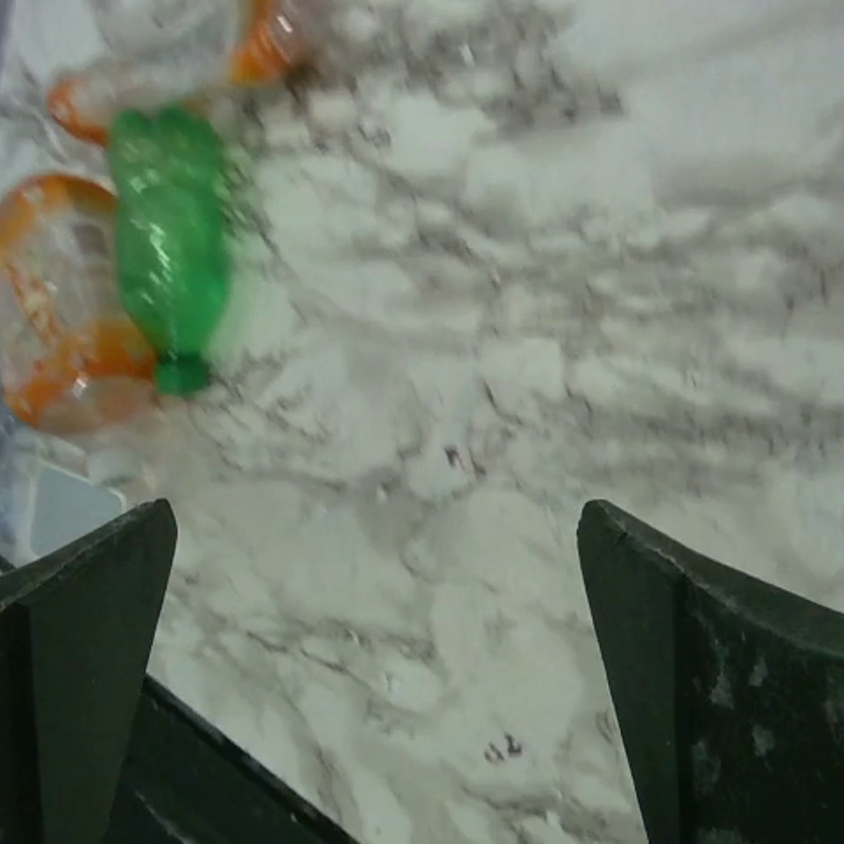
How far does the green bottle @ column 167, row 153 sit to either side of the jaws? Tell me briefly.
=> Approximately 0.122 metres left.
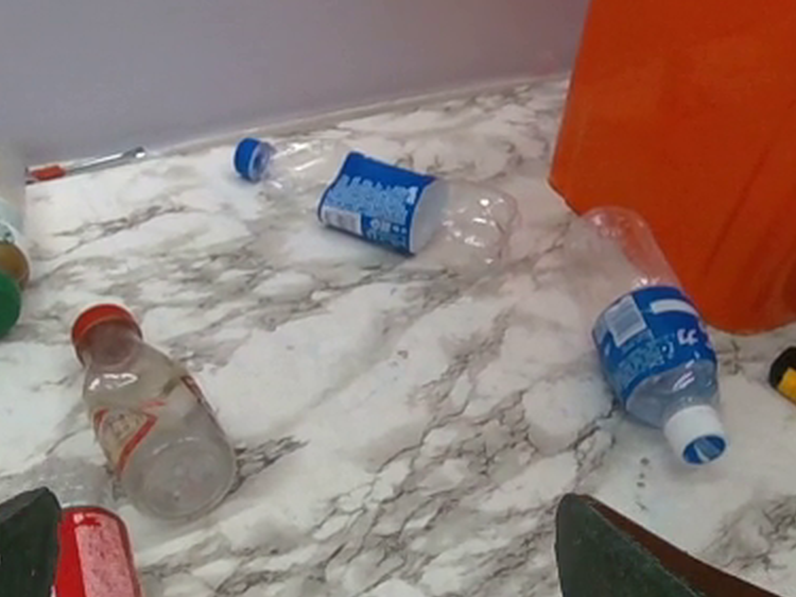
How far does the white cap @ column 693, row 430 sit to either side of the jaws? Tell me briefly.
=> Approximately 0.205 metres right.
